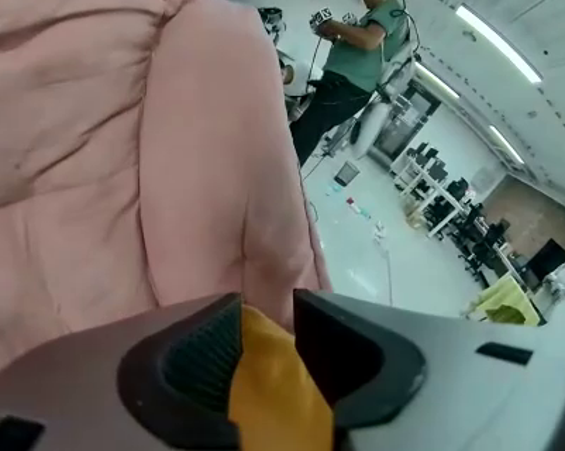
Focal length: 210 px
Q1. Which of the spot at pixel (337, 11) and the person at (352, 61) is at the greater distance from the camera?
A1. the spot at pixel (337, 11)

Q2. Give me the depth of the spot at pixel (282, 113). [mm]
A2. 212 millimeters

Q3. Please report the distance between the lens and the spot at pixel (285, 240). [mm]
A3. 225 millimeters

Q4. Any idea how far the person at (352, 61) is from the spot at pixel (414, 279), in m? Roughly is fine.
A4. 1.96 meters

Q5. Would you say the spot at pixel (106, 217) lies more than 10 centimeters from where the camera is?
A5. yes

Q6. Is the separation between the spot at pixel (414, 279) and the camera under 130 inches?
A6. yes

